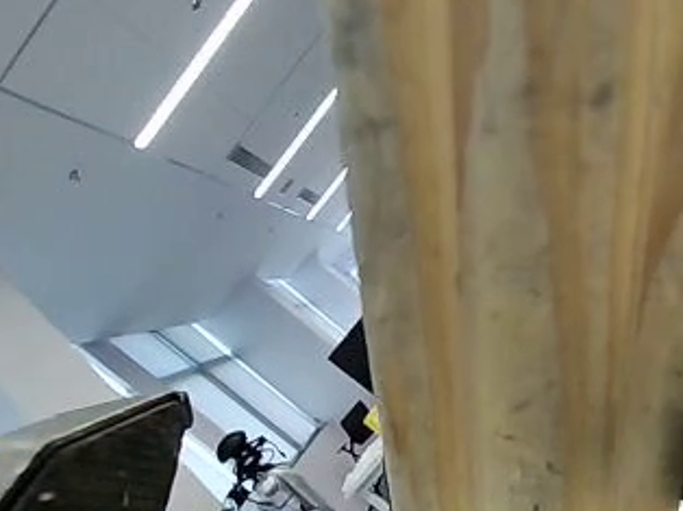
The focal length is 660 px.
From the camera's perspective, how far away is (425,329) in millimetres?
74

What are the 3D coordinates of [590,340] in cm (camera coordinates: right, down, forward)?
(2.9, 1.0, 7.3)

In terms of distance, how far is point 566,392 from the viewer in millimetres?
75

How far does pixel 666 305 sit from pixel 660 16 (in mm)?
30

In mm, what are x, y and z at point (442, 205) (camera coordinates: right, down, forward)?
(10, -5, 69)

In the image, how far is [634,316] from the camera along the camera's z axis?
0.07 meters

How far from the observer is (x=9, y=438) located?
0.08 m

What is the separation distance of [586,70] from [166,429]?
70mm

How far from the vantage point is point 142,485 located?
8.6 cm

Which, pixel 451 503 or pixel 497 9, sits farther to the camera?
pixel 451 503

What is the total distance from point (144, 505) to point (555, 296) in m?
0.06

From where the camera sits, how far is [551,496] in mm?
80

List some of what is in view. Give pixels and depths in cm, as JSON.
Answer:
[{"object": "leg", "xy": [566, 240], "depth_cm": 6.9}]

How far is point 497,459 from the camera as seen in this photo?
0.08 m

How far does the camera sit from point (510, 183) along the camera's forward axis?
0.07 metres
